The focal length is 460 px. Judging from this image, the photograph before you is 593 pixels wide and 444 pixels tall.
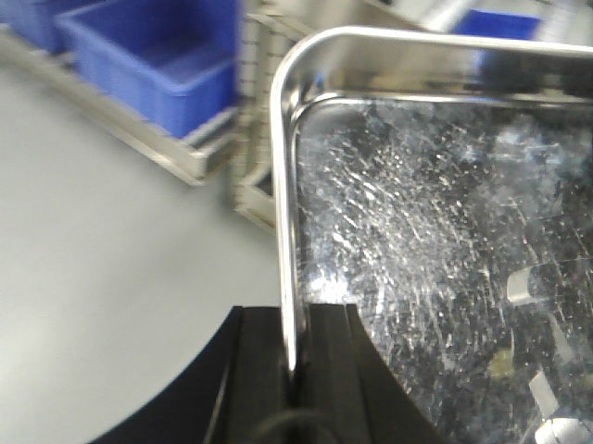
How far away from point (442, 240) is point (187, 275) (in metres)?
1.02

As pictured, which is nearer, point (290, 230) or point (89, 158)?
point (290, 230)

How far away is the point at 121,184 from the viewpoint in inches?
42.61

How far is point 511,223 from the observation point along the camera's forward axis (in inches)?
7.17

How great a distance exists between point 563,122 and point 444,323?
4.27 inches

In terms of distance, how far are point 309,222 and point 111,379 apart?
1.23 m

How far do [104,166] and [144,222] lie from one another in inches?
7.50

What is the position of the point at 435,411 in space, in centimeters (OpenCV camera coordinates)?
(5.4, 7.5, 16.4)

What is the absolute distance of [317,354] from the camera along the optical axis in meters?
0.10

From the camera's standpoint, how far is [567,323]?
0.17 meters

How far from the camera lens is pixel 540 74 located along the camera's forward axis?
8.02 inches

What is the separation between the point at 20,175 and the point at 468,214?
5.049 ft

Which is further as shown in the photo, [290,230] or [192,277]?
[192,277]

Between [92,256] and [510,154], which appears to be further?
[92,256]

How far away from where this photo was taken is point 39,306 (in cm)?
101.5

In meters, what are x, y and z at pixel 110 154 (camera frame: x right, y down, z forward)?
(-0.455, -0.123, 1.206)

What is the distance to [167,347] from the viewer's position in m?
1.25

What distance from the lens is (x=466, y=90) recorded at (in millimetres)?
191

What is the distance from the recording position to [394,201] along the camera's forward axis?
175 mm

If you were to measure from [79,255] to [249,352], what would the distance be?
1.06 m

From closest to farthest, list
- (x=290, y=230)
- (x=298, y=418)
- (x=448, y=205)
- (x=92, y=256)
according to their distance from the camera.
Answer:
(x=298, y=418) < (x=290, y=230) < (x=448, y=205) < (x=92, y=256)

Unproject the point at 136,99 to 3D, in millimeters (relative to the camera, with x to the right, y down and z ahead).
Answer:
(-368, -253, 1149)

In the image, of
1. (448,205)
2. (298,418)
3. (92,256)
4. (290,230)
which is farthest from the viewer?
(92,256)
